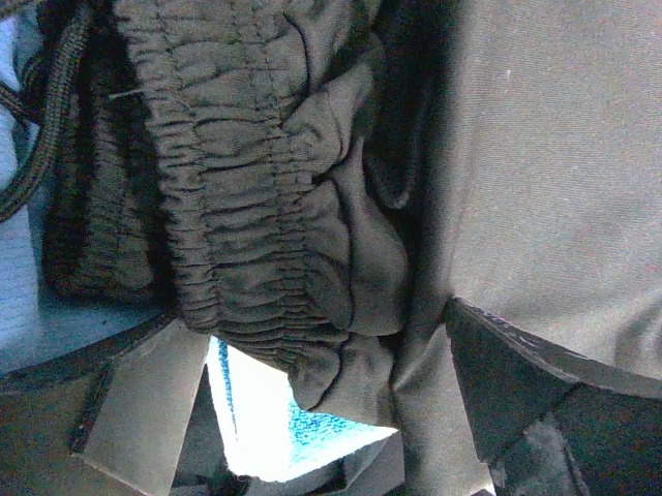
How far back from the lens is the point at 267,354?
Somewhere near 12.3 cm.
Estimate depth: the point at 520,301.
15.2 cm or so.
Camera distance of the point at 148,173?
It's 10.3 cm away.
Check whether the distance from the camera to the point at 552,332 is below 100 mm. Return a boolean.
False
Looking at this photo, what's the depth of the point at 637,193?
Approximately 16.4 cm.
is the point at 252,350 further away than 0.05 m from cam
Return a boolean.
True
